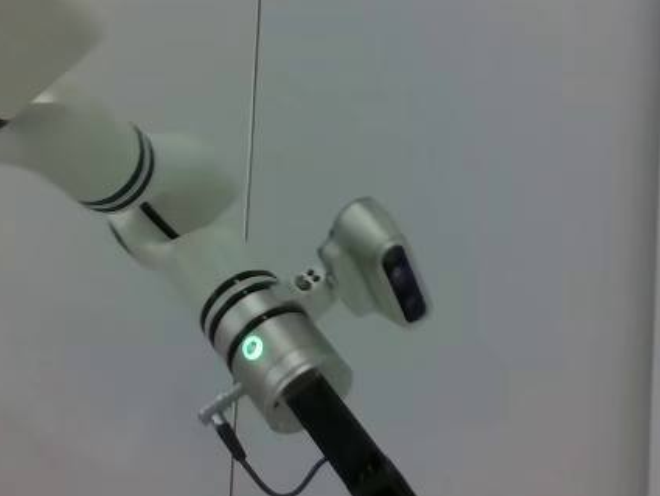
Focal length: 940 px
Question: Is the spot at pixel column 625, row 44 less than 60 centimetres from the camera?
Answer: no

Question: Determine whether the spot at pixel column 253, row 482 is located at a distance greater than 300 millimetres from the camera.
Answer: yes

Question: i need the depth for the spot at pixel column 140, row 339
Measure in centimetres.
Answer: about 80.0 centimetres

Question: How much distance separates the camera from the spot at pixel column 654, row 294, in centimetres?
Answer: about 89.8 centimetres

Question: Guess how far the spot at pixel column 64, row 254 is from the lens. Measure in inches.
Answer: about 31.0 inches

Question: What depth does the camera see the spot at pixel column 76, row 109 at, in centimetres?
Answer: about 50.6 centimetres

